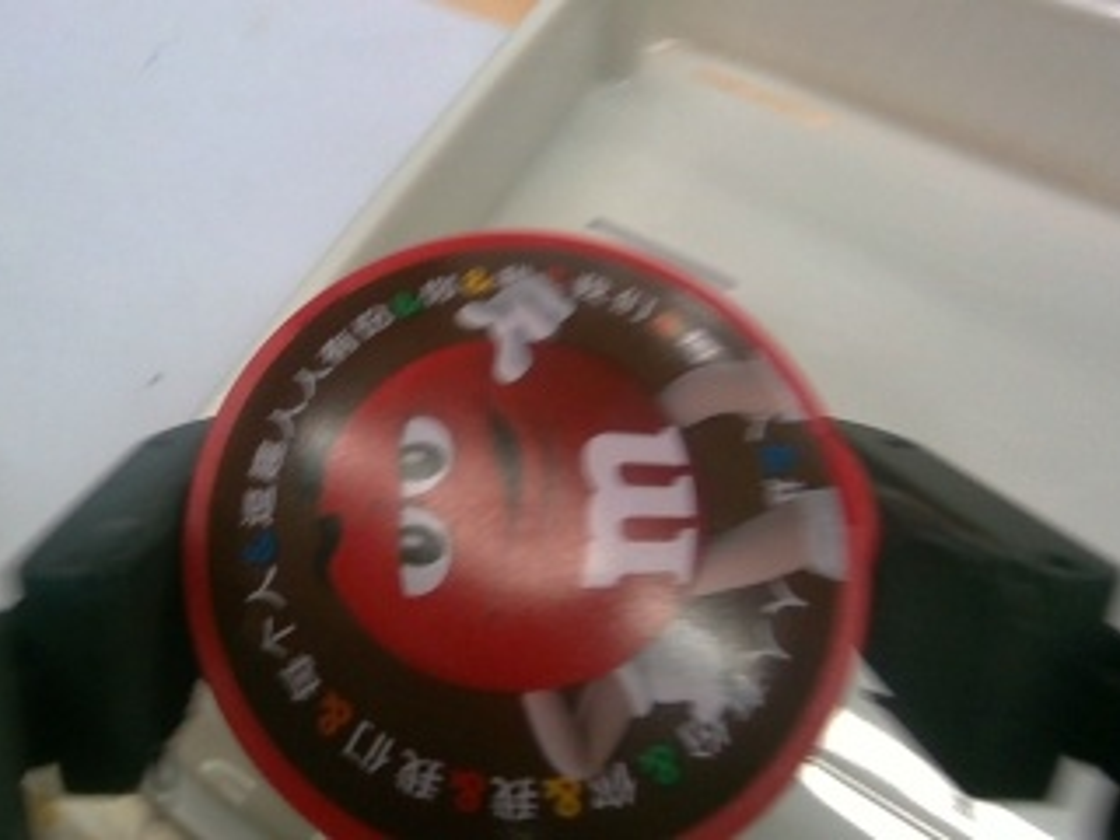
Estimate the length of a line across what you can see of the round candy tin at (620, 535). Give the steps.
Real size: about 6.7 cm
Edge pixels: (190, 535), (873, 535)
Size in pixels = 873 - 190 = 683 px
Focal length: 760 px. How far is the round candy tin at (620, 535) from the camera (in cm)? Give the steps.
Depth = focal length * real size / size in pixels = 760 * 6.7 / 683 = 7.5 cm
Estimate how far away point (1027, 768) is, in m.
0.065
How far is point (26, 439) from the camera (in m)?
0.165
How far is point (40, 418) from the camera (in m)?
0.167
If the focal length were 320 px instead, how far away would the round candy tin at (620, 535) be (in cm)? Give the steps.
Depth = focal length * real size / size in pixels = 320 * 6.7 / 683 = 3.1 cm
